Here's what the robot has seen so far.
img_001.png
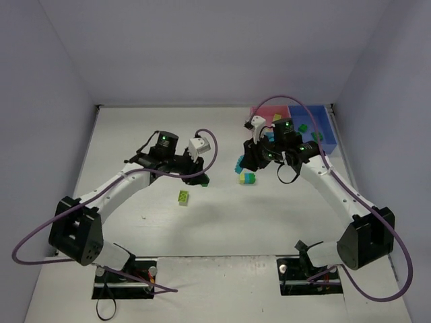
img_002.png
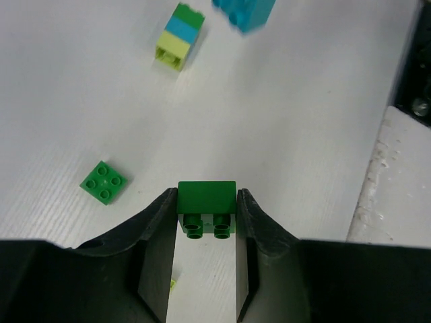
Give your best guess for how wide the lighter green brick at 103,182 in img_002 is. Around 33 mm
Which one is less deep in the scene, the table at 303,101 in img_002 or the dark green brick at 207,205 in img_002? The dark green brick
